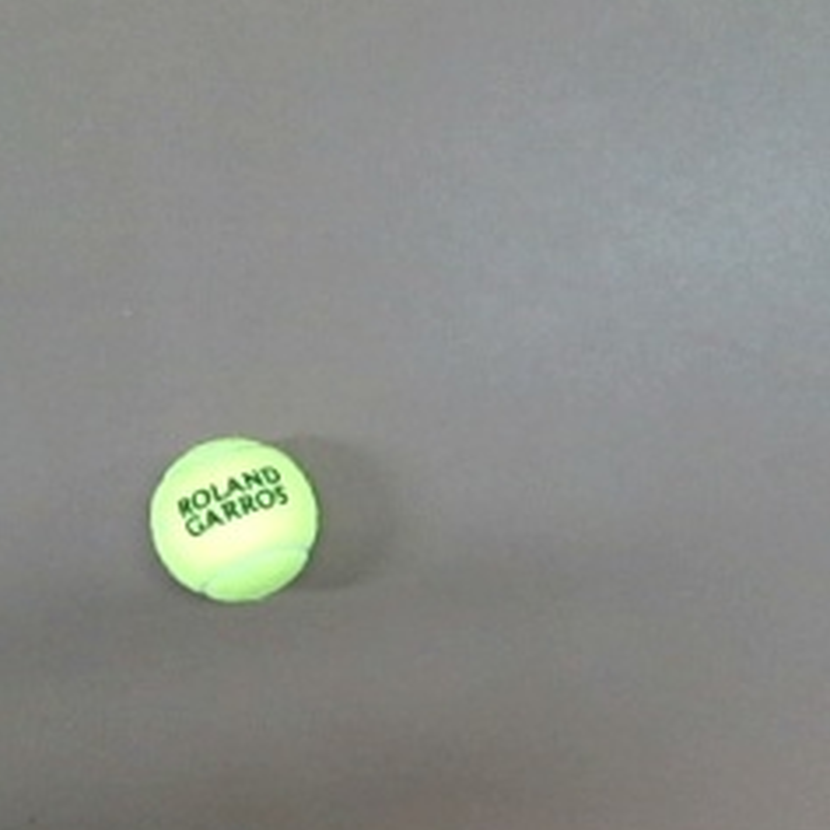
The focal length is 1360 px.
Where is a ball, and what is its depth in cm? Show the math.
Location: (239, 509)
Edge pixels: (152, 520), (316, 520)
Apparent size = 316 − 152 = 164 px
Actual size ≈ 6.5 cm
Distance = focal length × actual size / apparent size = 1360 × 6.5 / 164 = 53.9 cm
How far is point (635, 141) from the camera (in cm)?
57.5
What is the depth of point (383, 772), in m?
0.621
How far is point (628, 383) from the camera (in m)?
0.592
